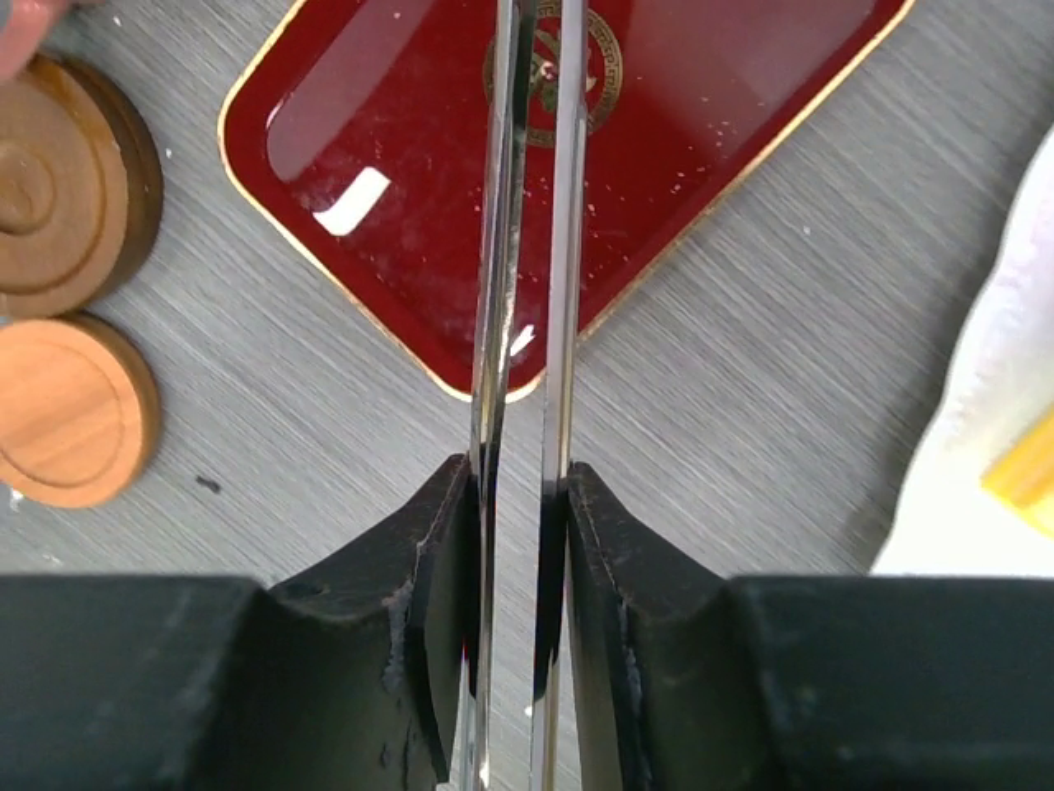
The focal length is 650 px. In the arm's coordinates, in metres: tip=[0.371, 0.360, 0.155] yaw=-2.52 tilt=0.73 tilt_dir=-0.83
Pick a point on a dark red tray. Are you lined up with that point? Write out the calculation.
Dark red tray: pixel (364, 94)
Spot straight below the gripper: (556, 391)
Error right in the image ≈ -0.080 m
Error up in the image ≈ 0.122 m
Image right, in the arm's axes = (cos(yaw), sin(yaw)) = (cos(-2.52), sin(-2.52)) = (-0.813, -0.582)
Image up, in the arm's axes = (-sin(yaw), cos(yaw)) = (0.582, -0.813)
Move = error right · image right + error up · image up = -0.080 · (-0.813, -0.582) + 0.122 · (0.582, -0.813) = (0.136, -0.053) m
Target = tip + move = (0.371, 0.360) + (0.136, -0.053) = (0.507, 0.307) m
Length of the move = √(0.136² + (-0.053)²) = 0.146 m
Lined up (within 0.02 m)? 0.146 ≥ 0.02, so no
